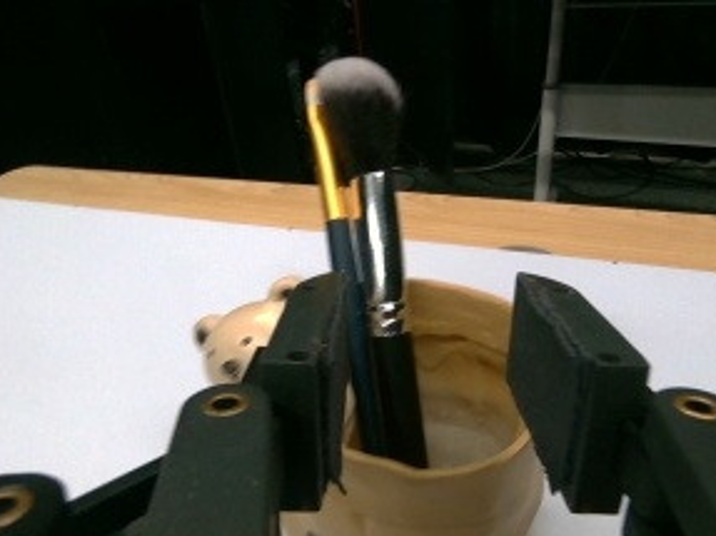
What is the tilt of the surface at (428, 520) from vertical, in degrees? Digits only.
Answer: 0
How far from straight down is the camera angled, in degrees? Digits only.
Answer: 57
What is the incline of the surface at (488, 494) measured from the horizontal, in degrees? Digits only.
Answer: 90
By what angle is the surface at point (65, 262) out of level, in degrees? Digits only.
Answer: 0
